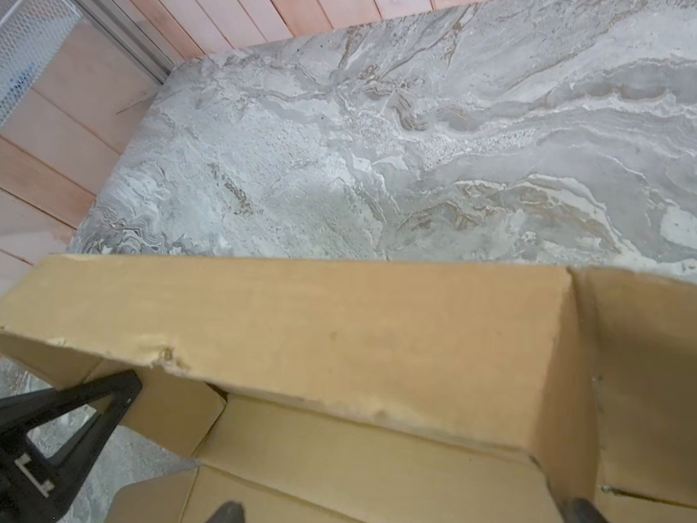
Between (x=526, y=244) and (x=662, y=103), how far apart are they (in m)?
0.126

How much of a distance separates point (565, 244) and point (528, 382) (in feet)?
0.654

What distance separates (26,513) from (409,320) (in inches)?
9.63

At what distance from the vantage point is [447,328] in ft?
0.360

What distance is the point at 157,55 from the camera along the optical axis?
0.728m

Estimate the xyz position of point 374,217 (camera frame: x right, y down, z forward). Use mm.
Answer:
(23, -33, 357)

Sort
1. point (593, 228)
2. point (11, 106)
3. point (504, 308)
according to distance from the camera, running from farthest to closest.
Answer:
point (11, 106) → point (593, 228) → point (504, 308)

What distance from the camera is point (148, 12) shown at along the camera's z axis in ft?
2.170

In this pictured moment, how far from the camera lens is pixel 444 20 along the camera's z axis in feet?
1.385

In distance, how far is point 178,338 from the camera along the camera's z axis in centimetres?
15.4

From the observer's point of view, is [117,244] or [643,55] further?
[117,244]

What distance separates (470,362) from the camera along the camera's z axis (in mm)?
100

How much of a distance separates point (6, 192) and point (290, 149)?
1.410 ft

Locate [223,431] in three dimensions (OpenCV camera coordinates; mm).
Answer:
(-93, 122, 342)

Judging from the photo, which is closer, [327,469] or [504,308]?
[504,308]

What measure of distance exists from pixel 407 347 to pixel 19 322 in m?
0.192

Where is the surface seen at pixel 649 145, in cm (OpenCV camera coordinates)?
(19.4, -7.0, 25.9)

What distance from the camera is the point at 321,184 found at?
0.411 meters

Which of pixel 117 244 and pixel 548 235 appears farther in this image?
pixel 117 244

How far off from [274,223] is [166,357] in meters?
0.280

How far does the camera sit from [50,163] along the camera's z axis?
2.207 ft

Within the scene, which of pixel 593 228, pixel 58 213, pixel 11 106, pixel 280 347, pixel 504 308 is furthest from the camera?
pixel 58 213

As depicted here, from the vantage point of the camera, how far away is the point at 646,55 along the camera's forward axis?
0.288 metres
